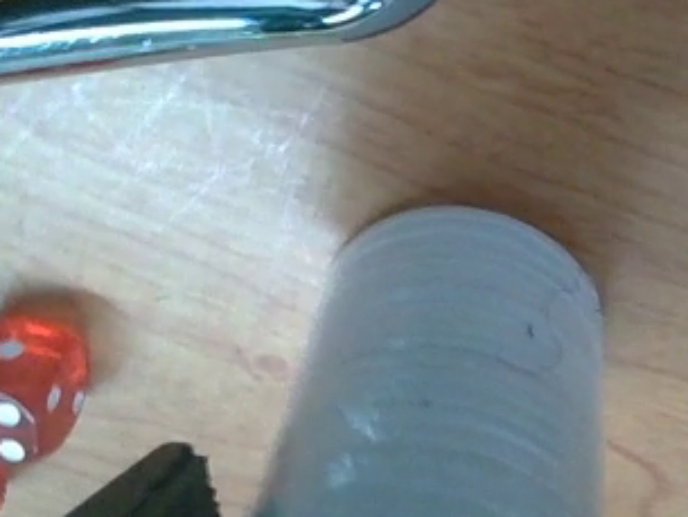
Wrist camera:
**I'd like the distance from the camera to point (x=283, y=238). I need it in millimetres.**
127mm

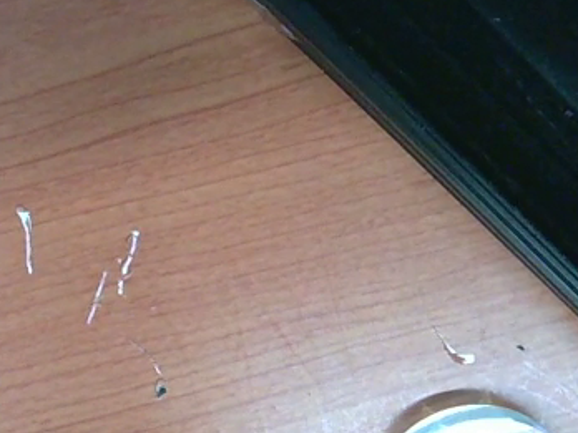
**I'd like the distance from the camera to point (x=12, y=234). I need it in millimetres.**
180mm

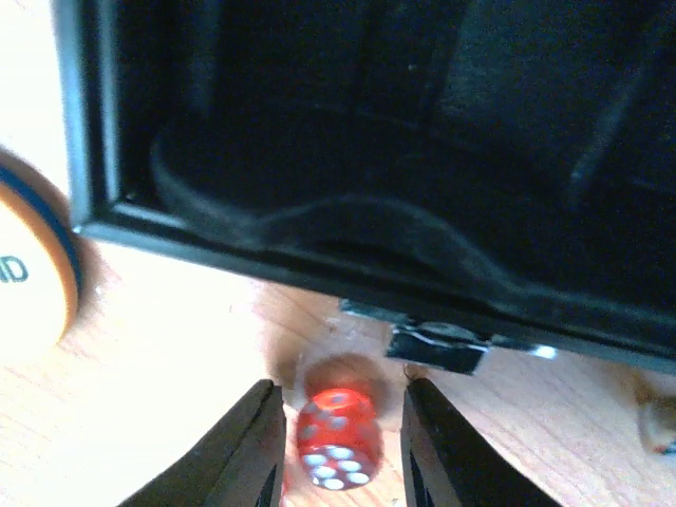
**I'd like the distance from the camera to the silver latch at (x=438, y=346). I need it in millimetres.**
51mm

